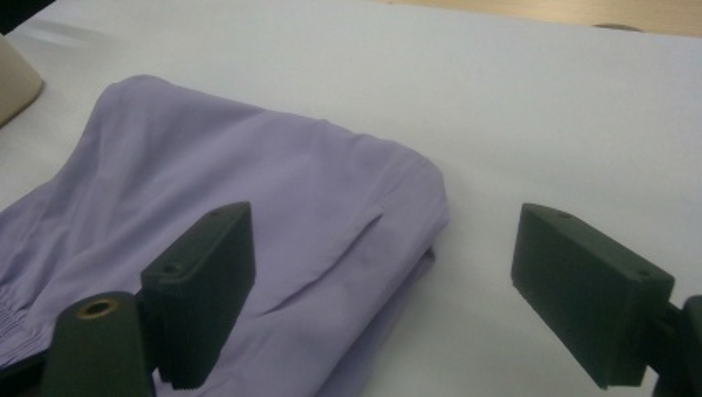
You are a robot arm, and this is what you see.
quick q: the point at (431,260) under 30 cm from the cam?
yes
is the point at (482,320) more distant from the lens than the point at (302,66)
no
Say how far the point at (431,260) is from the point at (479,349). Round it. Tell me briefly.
Around 4 cm, point to point.
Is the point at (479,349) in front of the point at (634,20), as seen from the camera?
yes
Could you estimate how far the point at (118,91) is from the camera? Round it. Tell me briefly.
About 19 cm from the camera.
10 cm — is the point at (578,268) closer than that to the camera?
yes
